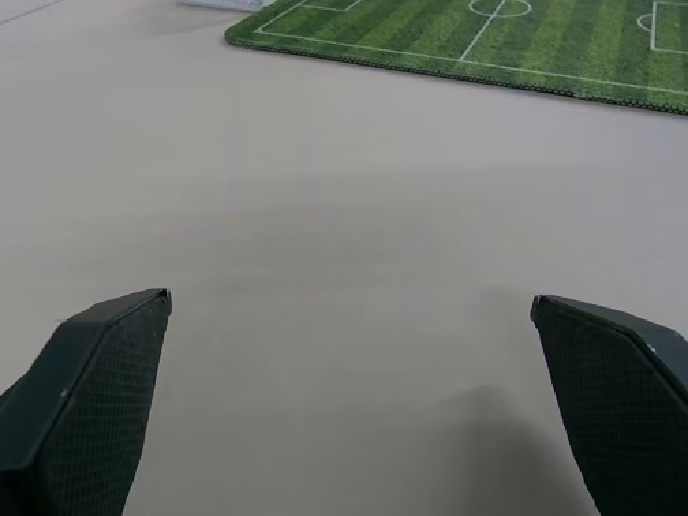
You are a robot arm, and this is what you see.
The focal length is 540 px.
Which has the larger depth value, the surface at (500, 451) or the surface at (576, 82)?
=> The surface at (576, 82).
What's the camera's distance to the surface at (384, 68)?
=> 24.3 cm.
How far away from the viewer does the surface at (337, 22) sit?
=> 28.4 cm.
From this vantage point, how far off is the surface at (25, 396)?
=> 6.0 cm.
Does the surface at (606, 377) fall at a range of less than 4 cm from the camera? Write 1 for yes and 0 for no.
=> 0
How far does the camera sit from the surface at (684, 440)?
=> 6.3 cm.
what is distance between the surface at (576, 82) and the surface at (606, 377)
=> 17.8 cm.
